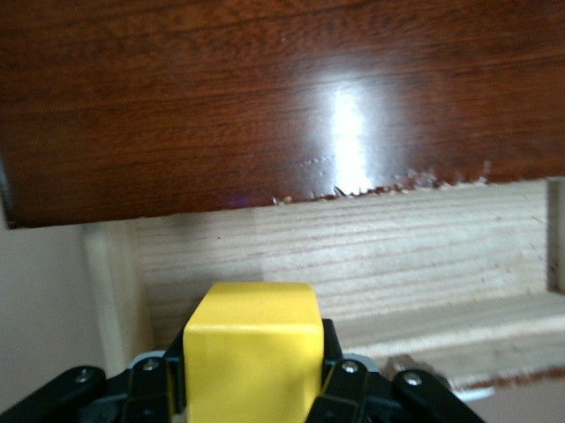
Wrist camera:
A string stretched from the point at (301, 171) to the yellow block at (253, 348) would measure 2.8 inches.
The distance from the camera to the point at (18, 393) is 9.2 inches.
The camera's distance to the point at (361, 74) is greater than its distance to the yellow block at (253, 348) by 0.9 inches.
Between the point at (338, 20) and the point at (358, 254), the one more in the foreground is the point at (338, 20).
The actual distance between the point at (361, 74) and the point at (361, 39) is close to 0.6 inches.
The point at (361, 39) has a depth from the camera of 5.5 inches.
From the lens, the point at (209, 63) is about 5.4 inches away.
The range from the camera to the point at (301, 171) is 5.6 inches.
